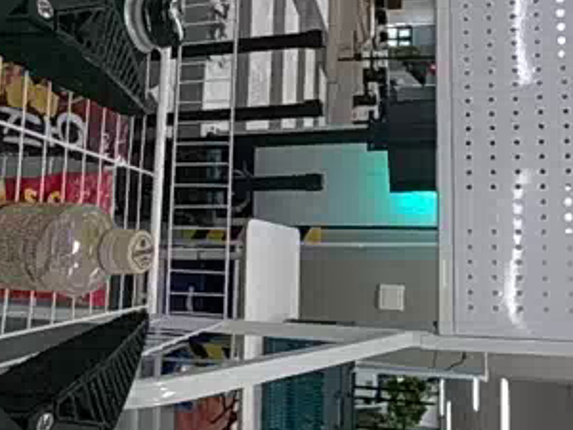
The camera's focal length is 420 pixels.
From the viewpoint of this photo, the spot at pixel [16, 253] is 26.4 cm away.
The spot at pixel [92, 211] is at a depth of 28.4 cm.
The depth of the spot at pixel [444, 106] is 44.8 cm.
The spot at pixel [283, 213] sits 225.7 cm from the camera.
The vector from the spot at pixel [92, 211] to the spot at pixel [16, 253] has a length of 5.0 cm.
In this photo, of the spot at pixel [474, 18] and the spot at pixel [381, 228], the one closer to the camera is the spot at pixel [474, 18].
From the look of it, the spot at pixel [518, 320] is 40.3 cm from the camera.
Going straight from the spot at pixel [283, 213] to the spot at pixel [444, 106] covers 182.3 cm.
